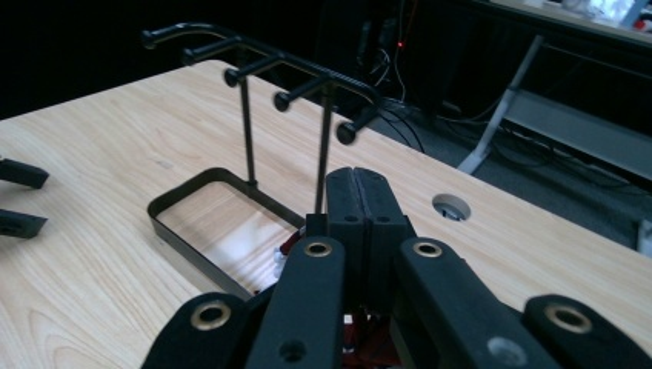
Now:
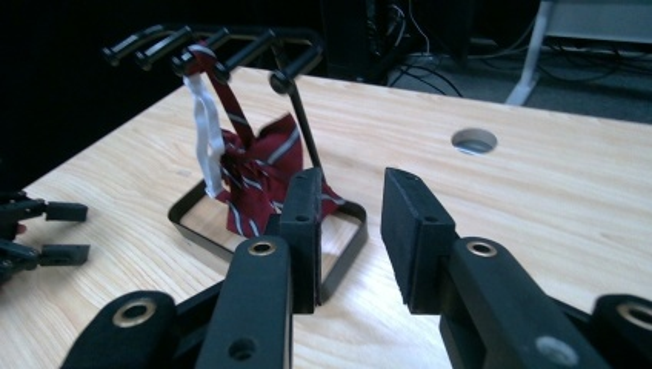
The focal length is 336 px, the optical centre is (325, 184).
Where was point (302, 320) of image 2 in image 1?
hidden
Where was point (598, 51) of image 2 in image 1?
[539, 143]
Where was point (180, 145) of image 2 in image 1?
[164, 133]
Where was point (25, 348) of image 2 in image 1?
out of view
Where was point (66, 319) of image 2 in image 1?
[0, 299]
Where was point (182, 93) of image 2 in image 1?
[173, 76]
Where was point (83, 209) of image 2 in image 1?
[43, 176]
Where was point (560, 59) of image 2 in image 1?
[509, 141]
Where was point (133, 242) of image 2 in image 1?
[95, 226]
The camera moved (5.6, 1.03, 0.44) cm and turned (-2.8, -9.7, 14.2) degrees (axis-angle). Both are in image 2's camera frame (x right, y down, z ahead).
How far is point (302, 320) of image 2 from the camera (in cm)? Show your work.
Match in image 1: hidden, so can't triangulate
Estimated depth ≈ 27.2 cm
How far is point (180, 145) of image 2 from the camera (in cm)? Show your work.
Match in image 1: (164, 133)
Lens distortion: small
Without the rotation = (164, 133) rotated by (2.8, 9.7, -14.2) degrees = (219, 152)
Shift in x = 219 − 180 = 39 px
Pixels from centre = 219 − 325 = -106 px
Depth = (focal length × move right − pixels from centre × move ahead) / shift = (336 × 5.6 − (-106) × 0.44) / 39 = (1881.6 − (-46.64)) / 39 = 1928.24 / 39 = 49.4 cm
